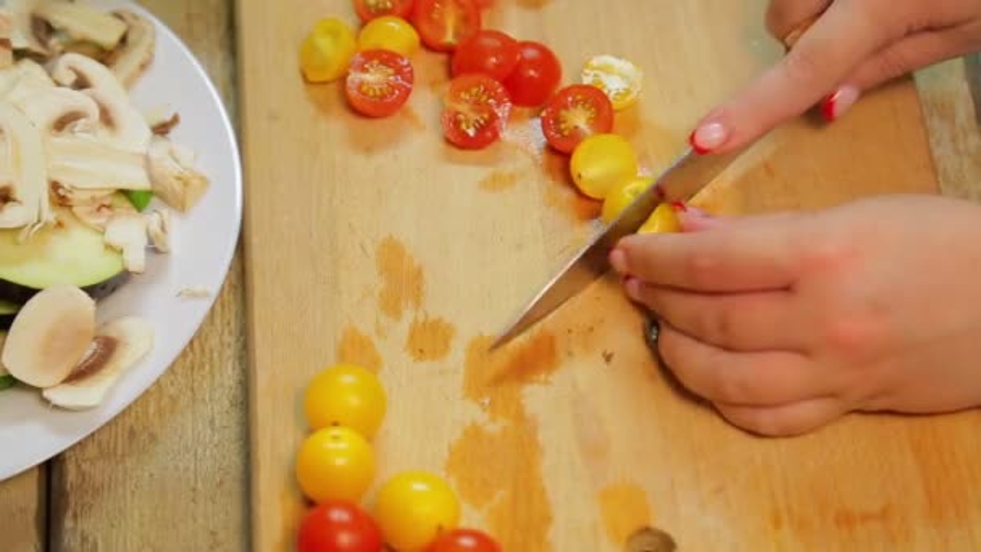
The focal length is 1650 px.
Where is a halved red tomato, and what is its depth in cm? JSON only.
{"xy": [576, 117], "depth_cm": 60.2}
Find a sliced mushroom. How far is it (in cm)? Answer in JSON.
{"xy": [104, 363], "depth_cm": 55.5}
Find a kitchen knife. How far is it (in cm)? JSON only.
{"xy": [613, 231], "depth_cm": 57.3}
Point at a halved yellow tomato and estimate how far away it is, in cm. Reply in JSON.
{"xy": [602, 163], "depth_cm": 58.7}
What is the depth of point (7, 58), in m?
0.587
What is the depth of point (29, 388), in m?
0.553
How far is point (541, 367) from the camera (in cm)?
56.6
